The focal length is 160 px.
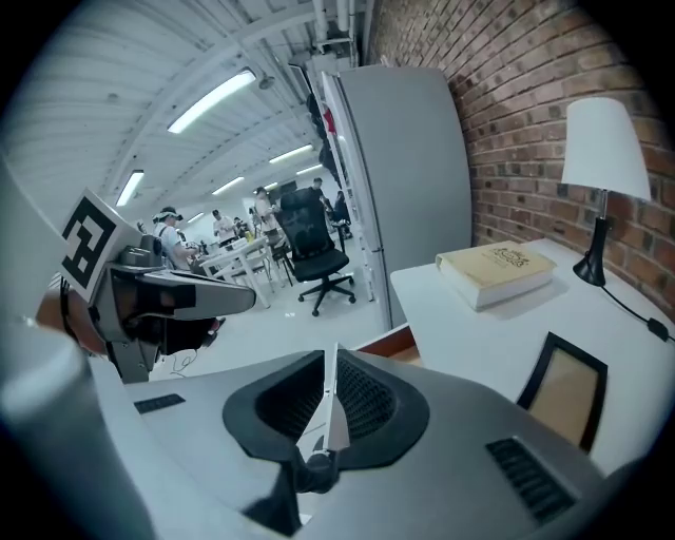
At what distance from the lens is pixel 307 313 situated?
62.01 inches

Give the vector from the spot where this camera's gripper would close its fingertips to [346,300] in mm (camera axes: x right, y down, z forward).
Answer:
(110, 238, 1482)

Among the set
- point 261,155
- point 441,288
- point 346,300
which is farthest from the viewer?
point 261,155

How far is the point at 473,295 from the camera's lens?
215mm

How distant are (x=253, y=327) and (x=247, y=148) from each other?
3.94 meters

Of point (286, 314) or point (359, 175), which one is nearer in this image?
point (359, 175)

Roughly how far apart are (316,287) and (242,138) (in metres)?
3.20

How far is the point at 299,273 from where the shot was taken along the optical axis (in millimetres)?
1386

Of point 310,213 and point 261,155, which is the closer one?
point 310,213

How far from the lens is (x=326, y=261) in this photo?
4.880ft

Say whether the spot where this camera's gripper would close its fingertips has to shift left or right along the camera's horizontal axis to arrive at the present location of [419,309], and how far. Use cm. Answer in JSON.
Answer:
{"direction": "right", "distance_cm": 16.0}

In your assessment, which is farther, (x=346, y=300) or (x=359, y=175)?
(x=346, y=300)

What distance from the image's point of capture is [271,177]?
386.2 cm

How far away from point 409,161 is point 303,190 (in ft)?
4.02

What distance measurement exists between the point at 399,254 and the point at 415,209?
0.22m

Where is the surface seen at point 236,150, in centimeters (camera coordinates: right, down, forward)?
(-230.0, -280.2, 282.2)

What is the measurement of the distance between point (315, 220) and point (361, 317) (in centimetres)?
106.9

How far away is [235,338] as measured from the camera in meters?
1.51

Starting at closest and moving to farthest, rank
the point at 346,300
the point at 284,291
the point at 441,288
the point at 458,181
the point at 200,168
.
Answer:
the point at 441,288, the point at 458,181, the point at 346,300, the point at 284,291, the point at 200,168

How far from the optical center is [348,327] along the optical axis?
1263mm

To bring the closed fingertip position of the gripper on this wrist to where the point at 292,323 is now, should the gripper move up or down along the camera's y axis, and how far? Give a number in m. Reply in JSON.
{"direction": "down", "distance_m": 0.459}

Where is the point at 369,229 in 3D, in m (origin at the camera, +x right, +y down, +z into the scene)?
(0.151, -0.189, 0.700)

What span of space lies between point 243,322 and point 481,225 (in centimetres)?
235.1

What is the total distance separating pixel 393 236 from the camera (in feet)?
2.32

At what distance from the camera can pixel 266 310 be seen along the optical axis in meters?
1.84

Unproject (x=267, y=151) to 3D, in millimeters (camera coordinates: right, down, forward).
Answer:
(-1782, -3109, 3385)

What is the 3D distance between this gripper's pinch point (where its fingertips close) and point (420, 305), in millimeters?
240
